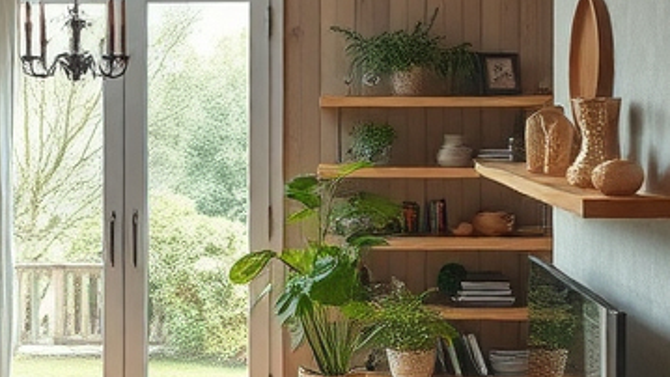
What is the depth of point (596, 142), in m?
3.717
